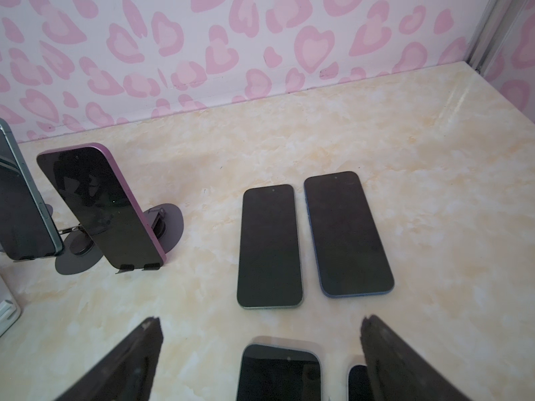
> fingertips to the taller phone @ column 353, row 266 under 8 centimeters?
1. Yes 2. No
2
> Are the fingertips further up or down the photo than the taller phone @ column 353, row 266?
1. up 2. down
2
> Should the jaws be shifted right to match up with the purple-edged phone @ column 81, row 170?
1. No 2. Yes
1
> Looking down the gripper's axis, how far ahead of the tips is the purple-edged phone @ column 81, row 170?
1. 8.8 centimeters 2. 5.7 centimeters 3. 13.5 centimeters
3
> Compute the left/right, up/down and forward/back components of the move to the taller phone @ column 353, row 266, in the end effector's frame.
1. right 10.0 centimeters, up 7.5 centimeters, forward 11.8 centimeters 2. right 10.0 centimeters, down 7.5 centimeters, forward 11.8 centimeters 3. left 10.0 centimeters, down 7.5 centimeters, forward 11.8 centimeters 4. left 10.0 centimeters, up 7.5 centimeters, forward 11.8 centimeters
2
